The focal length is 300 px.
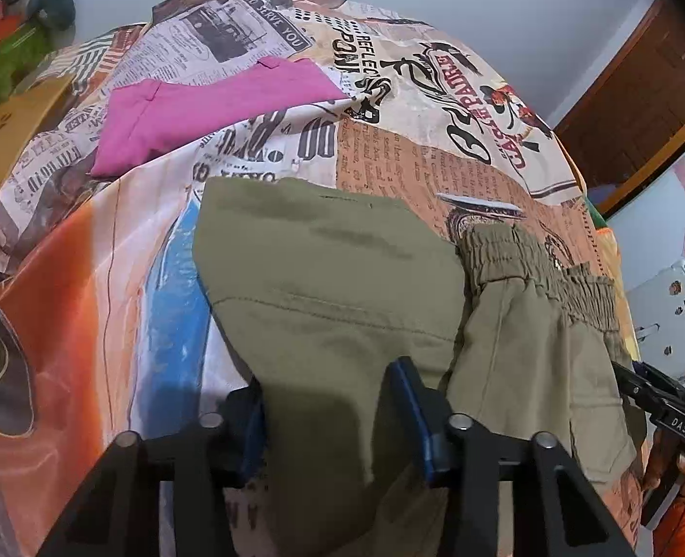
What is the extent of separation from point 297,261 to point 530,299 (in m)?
0.129

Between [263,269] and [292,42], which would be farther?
[292,42]

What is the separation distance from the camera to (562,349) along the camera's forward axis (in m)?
0.131

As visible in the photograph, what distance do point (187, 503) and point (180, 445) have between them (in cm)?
2.1

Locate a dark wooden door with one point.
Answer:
[645,103]

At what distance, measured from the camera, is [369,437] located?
104 millimetres

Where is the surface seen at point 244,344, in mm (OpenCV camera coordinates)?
(-39, 26, 114)

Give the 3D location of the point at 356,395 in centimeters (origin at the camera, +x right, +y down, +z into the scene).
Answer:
(0.6, 4.5, 11.0)

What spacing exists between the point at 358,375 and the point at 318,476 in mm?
43

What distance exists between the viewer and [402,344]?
12.7 cm

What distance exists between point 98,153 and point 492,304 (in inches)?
13.17

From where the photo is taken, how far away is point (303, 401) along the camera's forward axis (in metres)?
0.104

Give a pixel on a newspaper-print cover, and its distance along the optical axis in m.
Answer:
[406, 146], 0.277 m

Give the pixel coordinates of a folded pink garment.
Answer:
[218,112]

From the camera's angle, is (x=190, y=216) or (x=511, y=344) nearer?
(x=511, y=344)

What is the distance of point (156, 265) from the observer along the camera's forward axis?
0.149 metres

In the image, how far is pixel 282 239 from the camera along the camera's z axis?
0.137 meters

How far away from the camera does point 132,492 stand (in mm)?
42

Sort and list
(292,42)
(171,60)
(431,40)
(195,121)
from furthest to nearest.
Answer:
(431,40), (292,42), (171,60), (195,121)

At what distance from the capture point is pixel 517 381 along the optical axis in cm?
11.8
